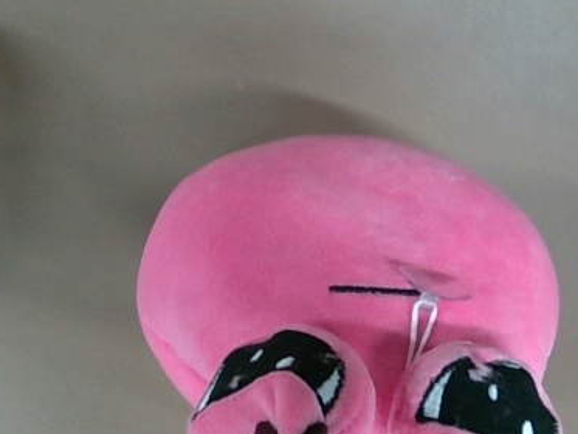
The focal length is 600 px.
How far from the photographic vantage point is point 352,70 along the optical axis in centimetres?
39.7

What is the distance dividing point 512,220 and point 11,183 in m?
0.36

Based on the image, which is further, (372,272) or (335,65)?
(335,65)

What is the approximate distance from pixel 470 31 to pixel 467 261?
194 mm

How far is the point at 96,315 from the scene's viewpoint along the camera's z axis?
49.4 centimetres

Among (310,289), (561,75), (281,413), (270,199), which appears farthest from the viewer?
(561,75)

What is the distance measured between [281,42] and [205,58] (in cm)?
5.3

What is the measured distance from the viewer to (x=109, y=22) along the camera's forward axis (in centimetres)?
41.3

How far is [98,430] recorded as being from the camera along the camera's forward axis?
53.5cm

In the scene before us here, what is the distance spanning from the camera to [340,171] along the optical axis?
27.1 cm

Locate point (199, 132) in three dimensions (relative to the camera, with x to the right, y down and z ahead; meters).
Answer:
(-0.062, -0.059, 0.429)

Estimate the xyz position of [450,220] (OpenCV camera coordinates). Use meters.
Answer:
(0.070, 0.002, 0.256)

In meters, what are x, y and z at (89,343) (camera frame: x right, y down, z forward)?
(-0.165, 0.105, 0.504)

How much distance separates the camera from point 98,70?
0.42 metres

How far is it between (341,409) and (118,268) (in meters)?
0.35

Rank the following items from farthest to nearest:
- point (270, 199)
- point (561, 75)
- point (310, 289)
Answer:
point (561, 75), point (270, 199), point (310, 289)

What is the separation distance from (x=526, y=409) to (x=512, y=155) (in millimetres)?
250

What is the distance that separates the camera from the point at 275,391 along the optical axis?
6.21 inches

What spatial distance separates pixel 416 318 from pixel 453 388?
4.3 cm

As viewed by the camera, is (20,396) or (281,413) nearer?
(281,413)

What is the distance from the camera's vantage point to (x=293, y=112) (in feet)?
1.35

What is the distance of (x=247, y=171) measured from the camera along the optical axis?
278 millimetres

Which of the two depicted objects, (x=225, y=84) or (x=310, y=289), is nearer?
(x=310, y=289)
